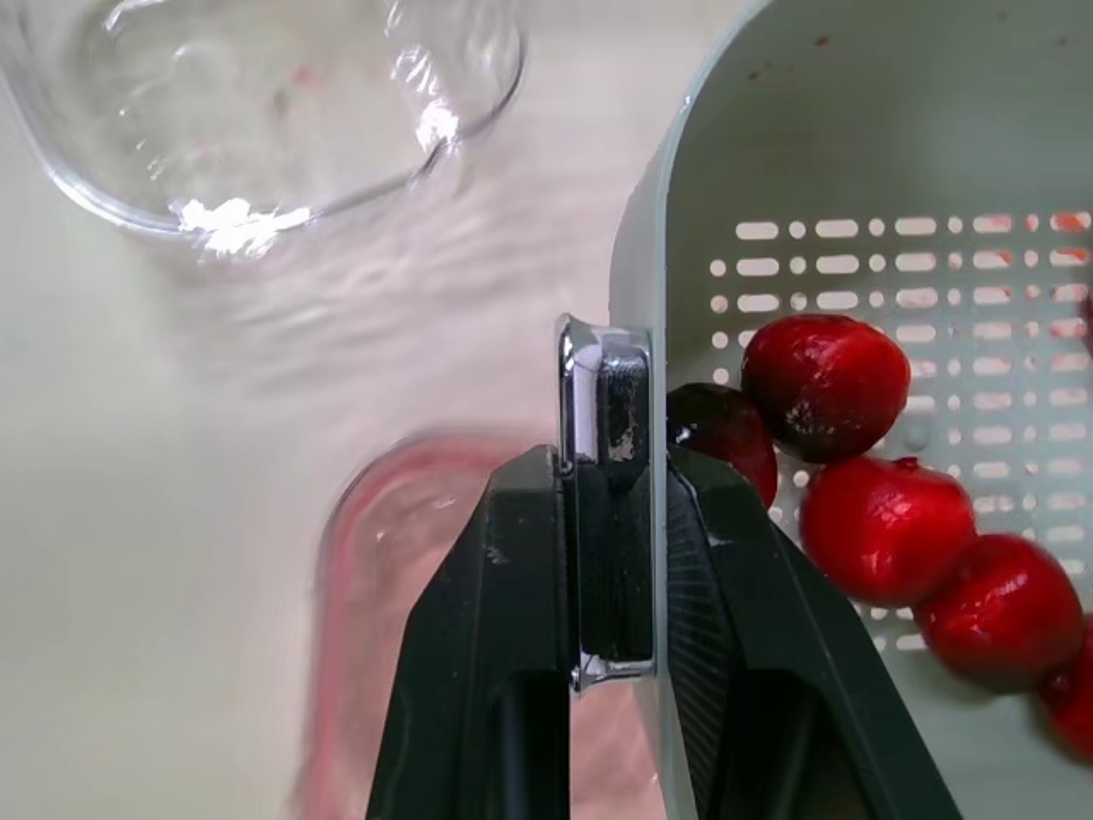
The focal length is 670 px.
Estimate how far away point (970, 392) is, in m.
0.146
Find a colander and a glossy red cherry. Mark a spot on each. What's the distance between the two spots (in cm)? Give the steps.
Colander: at (946, 231), depth ≈ 14.3 cm
Glossy red cherry: at (1003, 624), depth ≈ 12.8 cm
Difference across the image ≈ 8.1 cm
Depth difference = 14.3 - 12.8 = 1.5 cm
Straight-line distance = √(difference across the image² + depth difference²) = √(8.1² + 1.5²) = 8.2 cm
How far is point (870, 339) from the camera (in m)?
0.122
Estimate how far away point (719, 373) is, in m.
0.139
